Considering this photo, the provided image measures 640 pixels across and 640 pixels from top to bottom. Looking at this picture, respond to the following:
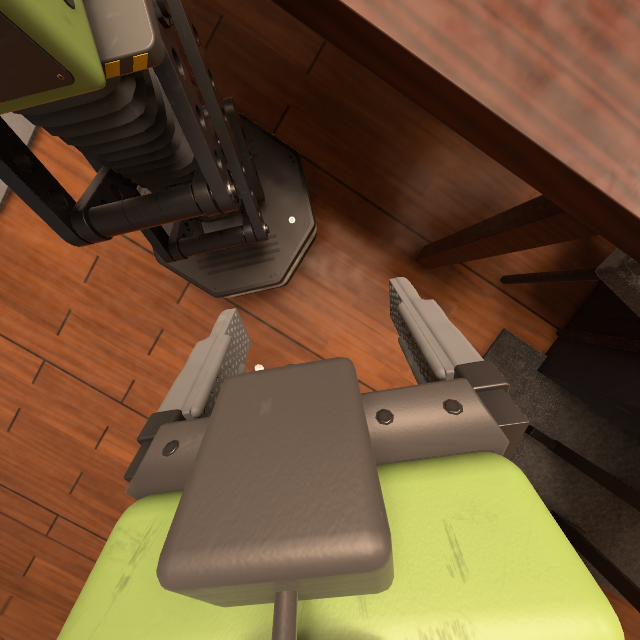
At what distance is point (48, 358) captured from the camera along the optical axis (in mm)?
1063

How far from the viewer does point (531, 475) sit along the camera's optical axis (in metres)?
1.110

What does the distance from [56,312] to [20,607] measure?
4.933ft

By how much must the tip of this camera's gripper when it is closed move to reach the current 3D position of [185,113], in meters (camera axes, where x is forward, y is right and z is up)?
(0.126, -0.153, 0.234)

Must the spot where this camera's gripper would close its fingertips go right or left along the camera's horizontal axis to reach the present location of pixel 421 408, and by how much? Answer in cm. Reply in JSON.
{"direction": "right", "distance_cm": 3.0}

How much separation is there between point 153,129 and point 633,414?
1.464 m

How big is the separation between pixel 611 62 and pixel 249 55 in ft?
3.755

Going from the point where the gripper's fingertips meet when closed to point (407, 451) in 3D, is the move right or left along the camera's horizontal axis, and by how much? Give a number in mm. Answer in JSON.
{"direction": "right", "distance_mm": 24}

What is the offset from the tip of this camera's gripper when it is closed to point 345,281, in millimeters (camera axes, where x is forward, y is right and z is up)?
(868, 110, 156)

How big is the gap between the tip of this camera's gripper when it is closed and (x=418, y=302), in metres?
0.064

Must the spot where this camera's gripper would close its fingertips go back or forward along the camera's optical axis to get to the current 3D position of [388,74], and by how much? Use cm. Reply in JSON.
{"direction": "forward", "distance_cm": 13.5}

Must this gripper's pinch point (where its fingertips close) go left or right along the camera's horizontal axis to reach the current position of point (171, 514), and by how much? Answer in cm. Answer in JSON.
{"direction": "left", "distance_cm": 3.0}

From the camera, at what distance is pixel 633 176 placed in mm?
272

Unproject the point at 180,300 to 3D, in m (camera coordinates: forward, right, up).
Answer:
(1.035, -0.589, 0.082)

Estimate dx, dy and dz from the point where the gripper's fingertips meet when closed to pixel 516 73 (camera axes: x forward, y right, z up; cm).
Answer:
(10.1, 21.1, 25.6)

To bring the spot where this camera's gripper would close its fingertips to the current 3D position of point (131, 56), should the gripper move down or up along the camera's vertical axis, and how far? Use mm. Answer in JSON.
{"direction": "up", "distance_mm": 208}

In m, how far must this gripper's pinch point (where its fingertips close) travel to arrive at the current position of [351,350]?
0.923

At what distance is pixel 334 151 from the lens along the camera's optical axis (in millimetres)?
967

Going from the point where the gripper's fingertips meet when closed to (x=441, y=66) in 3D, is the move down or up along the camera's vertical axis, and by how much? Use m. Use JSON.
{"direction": "up", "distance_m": 0.262}

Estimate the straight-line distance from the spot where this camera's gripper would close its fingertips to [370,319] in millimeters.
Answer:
913
